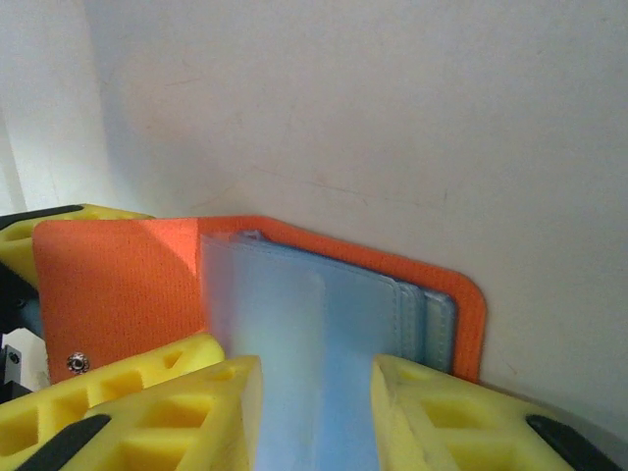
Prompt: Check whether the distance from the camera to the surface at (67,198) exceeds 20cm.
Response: yes

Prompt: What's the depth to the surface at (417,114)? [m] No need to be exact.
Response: approx. 0.08m

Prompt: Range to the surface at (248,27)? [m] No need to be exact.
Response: approx. 0.11m

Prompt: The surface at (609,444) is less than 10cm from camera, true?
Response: yes

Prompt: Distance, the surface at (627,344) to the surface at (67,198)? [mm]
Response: approx. 373mm

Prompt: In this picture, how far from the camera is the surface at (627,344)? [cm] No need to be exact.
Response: approx. 6cm

